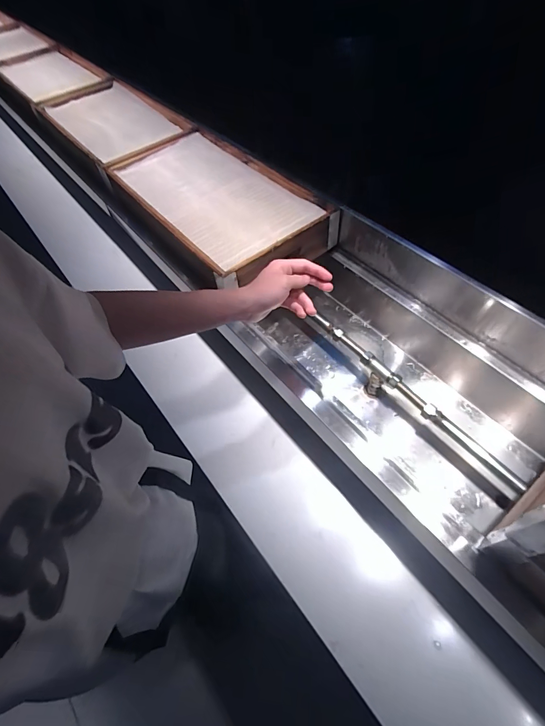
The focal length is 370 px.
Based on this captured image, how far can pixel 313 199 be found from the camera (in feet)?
2.71

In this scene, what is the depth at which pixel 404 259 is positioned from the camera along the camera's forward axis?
74.4 cm

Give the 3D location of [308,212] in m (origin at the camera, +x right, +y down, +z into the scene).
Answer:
(0.080, -0.330, 0.806)

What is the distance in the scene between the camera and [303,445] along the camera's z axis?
0.70m

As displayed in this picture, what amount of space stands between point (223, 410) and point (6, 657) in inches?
21.59

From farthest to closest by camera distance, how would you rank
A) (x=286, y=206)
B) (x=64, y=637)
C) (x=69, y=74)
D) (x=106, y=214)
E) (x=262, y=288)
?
(x=69, y=74)
(x=106, y=214)
(x=286, y=206)
(x=262, y=288)
(x=64, y=637)

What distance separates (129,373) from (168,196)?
0.46m

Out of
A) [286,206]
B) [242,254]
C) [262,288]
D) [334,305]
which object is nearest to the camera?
[262,288]

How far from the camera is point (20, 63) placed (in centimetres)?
142.6

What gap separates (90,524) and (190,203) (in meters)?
0.78

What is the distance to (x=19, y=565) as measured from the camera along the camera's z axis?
24.0 centimetres

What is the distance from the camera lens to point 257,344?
27.54 inches

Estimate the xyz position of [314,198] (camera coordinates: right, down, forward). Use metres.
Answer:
(0.095, -0.369, 0.826)

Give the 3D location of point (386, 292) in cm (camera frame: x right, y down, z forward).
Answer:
(24.3, -15.0, 78.6)

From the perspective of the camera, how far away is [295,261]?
1.785 ft

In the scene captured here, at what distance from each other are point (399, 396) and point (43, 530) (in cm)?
67.8

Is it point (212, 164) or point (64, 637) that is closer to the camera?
point (64, 637)

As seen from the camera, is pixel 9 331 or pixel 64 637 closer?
pixel 9 331

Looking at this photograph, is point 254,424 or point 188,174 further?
point 188,174

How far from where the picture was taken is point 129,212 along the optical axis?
907 millimetres

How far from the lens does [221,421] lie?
2.497 ft

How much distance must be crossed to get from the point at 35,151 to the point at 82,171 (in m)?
0.51

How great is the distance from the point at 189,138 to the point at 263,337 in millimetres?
672
